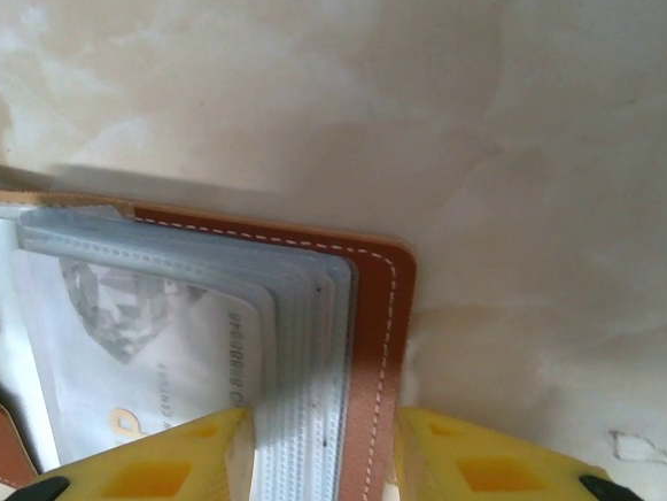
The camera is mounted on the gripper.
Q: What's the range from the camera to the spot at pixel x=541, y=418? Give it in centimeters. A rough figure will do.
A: Somewhere near 9 cm.
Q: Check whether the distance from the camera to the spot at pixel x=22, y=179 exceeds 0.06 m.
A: Yes
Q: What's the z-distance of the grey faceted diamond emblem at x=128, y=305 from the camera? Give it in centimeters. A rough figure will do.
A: That's 9 cm.
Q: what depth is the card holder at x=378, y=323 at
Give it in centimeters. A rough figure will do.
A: Around 9 cm.
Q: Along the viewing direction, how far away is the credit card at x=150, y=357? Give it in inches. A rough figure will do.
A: About 4 in from the camera.
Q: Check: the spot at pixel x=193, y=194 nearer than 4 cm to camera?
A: No
